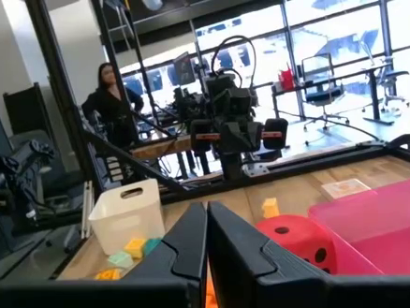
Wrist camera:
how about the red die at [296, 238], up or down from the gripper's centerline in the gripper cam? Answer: down
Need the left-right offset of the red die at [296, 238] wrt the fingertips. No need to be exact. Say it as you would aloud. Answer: right: eleven centimetres
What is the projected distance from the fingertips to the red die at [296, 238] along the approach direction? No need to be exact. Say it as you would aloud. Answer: nineteen centimetres
